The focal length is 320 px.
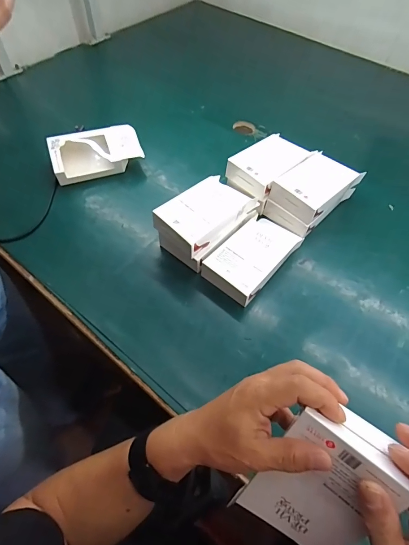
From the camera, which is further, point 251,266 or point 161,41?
point 161,41

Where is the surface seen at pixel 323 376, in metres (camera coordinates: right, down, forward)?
(0.108, 0.095, 0.293)

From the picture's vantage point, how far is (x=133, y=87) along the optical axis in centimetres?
114.6

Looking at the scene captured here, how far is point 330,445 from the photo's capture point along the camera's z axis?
10.17 inches

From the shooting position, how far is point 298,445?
260 millimetres

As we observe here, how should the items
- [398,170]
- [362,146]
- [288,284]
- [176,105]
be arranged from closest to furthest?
[288,284], [398,170], [362,146], [176,105]

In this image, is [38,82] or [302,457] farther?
[38,82]

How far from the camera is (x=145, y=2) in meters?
1.25

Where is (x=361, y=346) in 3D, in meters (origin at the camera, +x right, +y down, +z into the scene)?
(0.239, 0.113, 0.490)

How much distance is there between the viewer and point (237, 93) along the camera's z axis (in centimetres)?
116.4

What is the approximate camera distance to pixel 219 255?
21.20 inches

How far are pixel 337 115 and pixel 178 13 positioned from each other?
625 mm

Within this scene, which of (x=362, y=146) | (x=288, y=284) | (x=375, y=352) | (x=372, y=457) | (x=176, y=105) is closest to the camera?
(x=372, y=457)

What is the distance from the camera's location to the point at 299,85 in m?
1.11

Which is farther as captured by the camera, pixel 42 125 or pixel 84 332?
pixel 42 125

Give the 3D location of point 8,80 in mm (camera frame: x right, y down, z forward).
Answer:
(-574, -563, 946)

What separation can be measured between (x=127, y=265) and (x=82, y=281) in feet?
0.26

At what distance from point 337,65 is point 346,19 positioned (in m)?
0.13

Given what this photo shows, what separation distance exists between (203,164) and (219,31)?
2.147 ft

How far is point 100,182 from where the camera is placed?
685 mm

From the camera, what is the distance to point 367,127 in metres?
1.02

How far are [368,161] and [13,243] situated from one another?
953mm

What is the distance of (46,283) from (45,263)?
0.04 meters
